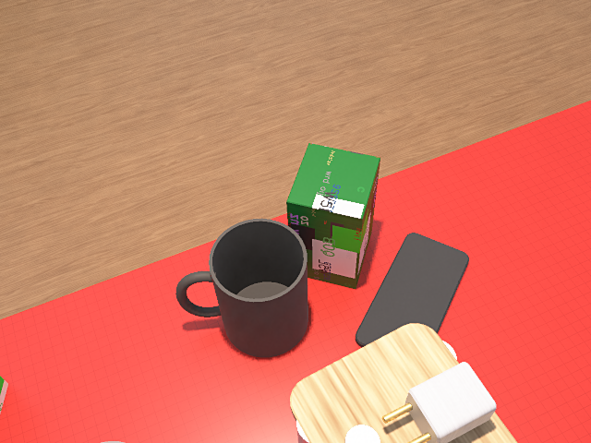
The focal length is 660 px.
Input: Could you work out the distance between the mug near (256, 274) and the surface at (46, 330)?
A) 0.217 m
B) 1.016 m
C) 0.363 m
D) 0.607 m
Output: A
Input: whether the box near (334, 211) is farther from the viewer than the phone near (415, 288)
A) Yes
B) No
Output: B
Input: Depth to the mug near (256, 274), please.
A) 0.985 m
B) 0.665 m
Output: B
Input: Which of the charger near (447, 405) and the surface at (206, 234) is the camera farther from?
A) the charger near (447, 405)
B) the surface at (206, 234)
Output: B
